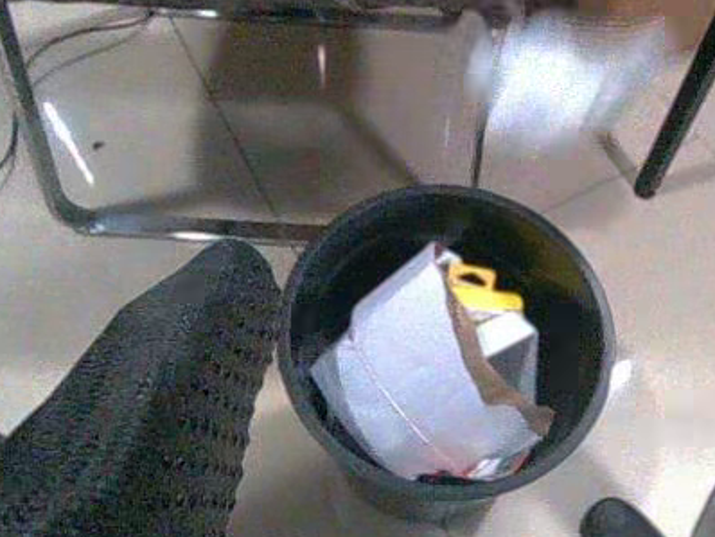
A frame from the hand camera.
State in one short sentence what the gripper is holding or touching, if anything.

The gripper does not appear to be holding anything clearly identifiable, though a blurry white shape is visible near the top right.

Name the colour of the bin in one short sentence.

The bin is black.

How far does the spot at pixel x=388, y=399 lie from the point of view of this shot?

Around 599 millimetres

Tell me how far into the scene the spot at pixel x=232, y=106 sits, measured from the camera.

Around 961 millimetres

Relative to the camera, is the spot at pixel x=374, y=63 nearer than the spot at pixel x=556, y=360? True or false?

False

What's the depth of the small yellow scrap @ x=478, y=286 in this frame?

Around 633 millimetres

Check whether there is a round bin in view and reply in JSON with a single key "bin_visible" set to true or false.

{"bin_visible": true}

